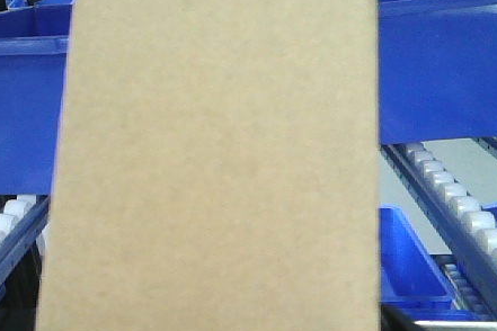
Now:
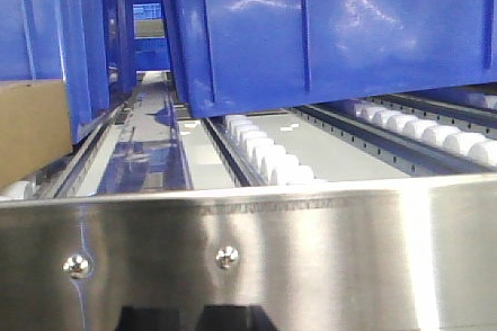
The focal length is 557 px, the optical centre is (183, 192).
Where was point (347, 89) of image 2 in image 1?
[409, 139]
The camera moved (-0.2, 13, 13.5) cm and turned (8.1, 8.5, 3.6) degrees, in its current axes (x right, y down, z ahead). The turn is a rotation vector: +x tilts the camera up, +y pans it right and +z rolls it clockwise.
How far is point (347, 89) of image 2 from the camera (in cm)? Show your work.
Match in image 1: (409, 139)
Lens distortion: small
With the camera's turn undone = (409, 139) rotated by (-8.1, -8.5, -3.6) degrees = (316, 208)
Shift in y = 208 − 89 = 119 px
Pixels from centre = 208 − 192 = 16 px
Depth = (focal length × move down − pixels from centre × move ahead) ÷ shift = (557 × 13 − 16 × 13.5) ÷ 119 = (7241 − 216) ÷ 119 = 7025 ÷ 119 = 59.0 cm
